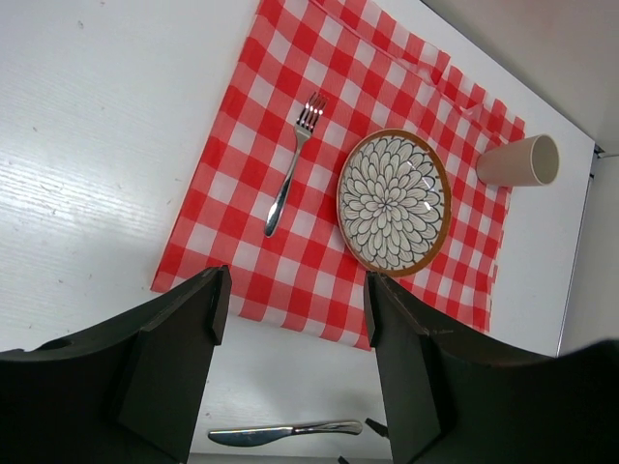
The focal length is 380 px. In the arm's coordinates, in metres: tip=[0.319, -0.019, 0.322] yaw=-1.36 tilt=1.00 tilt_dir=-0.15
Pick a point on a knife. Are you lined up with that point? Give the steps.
Knife: at (252, 435)
Going straight down, the gripper lands at: (171, 256)
Offset right in the image ≈ 0.100 m
Offset up in the image ≈ -0.225 m
Image right, in the arm's axes = (cos(yaw), sin(yaw)) = (cos(-1.36), sin(-1.36)) = (0.209, -0.978)
Image up, in the arm's axes = (-sin(yaw), cos(yaw)) = (0.978, 0.209)
Move = offset right · image right + offset up · image up = 0.100 · (0.209, -0.978) + (-0.225) · (0.978, 0.209) = (-0.199, -0.145) m
Goal = tip + move = (0.319, -0.019) + (-0.199, -0.145) = (0.120, -0.164) m
Distance to move = √((-0.199)² + (-0.145)²) = 0.246 m
Lined up (within 0.02 m)? 0.246 ≥ 0.02, so no
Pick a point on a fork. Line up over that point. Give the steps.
Fork: at (312, 110)
Going straight down, the gripper lands at: (171, 256)
Offset right in the image ≈ 0.172 m
Offset up in the image ≈ 0.188 m
Image right, in the arm's axes = (cos(yaw), sin(yaw)) = (cos(-1.36), sin(-1.36)) = (0.209, -0.978)
Image up, in the arm's axes = (-sin(yaw), cos(yaw)) = (0.978, 0.209)
Move = offset right · image right + offset up · image up = 0.172 · (0.209, -0.978) + 0.188 · (0.978, 0.209) = (0.220, -0.129) m
Goal = tip + move = (0.319, -0.019) + (0.220, -0.129) = (0.539, -0.148) m
Distance to move = √(0.220² + (-0.129)²) = 0.255 m
Already lined up (within 0.02 m)? 0.255 ≥ 0.02, so no
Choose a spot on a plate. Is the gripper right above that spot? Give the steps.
Plate: at (394, 192)
Going straight down, the gripper lands at: (171, 256)
Offset right in the image ≈ 0.308 m
Offset up in the image ≈ 0.090 m
Image right, in the arm's axes = (cos(yaw), sin(yaw)) = (cos(-1.36), sin(-1.36)) = (0.209, -0.978)
Image up, in the arm's axes = (-sin(yaw), cos(yaw)) = (0.978, 0.209)
Move = offset right · image right + offset up · image up = 0.308 · (0.209, -0.978) + 0.090 · (0.978, 0.209) = (0.152, -0.282) m
Goal = tip + move = (0.319, -0.019) + (0.152, -0.282) = (0.471, -0.301) m
Distance to move = √(0.152² + (-0.282)²) = 0.320 m
Lined up (within 0.02 m)? 0.320 ≥ 0.02, so no
